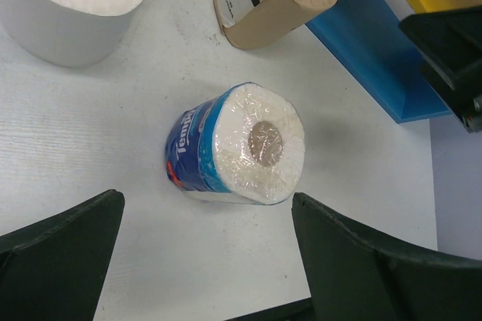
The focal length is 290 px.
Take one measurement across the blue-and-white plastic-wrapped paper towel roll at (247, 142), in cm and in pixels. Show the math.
Real size ≈ 14.0 cm
Endpoints: (168, 138), (304, 146)
Size in the image = √((304 − 168)² + (146 − 138)²) = 136 px
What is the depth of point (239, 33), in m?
0.36
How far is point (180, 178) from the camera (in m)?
0.30
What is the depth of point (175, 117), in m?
0.34
